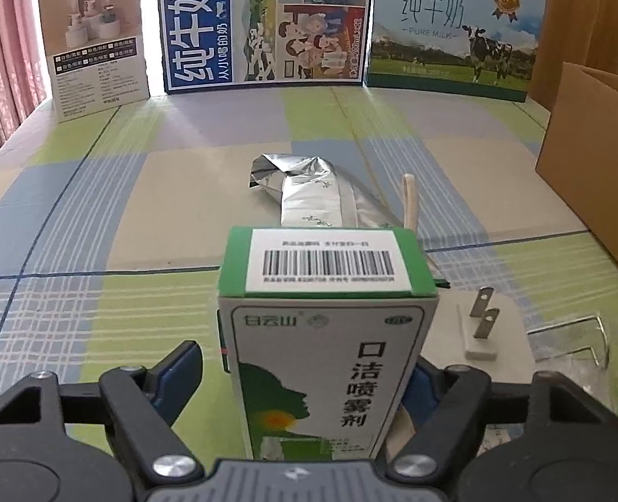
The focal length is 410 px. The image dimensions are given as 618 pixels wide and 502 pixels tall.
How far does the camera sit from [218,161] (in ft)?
1.194

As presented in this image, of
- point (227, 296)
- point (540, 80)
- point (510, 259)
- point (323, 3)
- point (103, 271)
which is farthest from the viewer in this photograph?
point (540, 80)

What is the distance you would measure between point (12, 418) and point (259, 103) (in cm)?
45.8

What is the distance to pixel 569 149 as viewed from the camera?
1.074ft

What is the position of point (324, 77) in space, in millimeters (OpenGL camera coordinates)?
(23, 232, -521)

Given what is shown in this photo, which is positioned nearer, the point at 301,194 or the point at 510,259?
the point at 301,194

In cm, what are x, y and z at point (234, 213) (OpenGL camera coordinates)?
(-5.7, 2.8, -30.8)

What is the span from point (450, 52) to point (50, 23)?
20.35 inches

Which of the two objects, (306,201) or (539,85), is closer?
(306,201)

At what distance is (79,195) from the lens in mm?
318

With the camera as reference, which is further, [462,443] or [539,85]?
[539,85]

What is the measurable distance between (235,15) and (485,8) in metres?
0.338

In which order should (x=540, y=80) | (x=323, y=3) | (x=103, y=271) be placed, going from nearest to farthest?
1. (x=103, y=271)
2. (x=323, y=3)
3. (x=540, y=80)

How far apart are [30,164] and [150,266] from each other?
0.779 feet

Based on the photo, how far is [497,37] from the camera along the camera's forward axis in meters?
0.486

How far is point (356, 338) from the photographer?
0.334ft

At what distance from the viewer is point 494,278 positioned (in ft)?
0.871

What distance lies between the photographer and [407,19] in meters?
0.475

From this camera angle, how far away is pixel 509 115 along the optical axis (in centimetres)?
50.4

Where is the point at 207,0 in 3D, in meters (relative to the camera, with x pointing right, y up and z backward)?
(-0.121, 0.303, -0.420)

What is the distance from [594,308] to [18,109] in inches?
63.39

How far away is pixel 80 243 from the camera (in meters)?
0.273

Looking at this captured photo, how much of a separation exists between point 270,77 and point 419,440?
51.6 cm
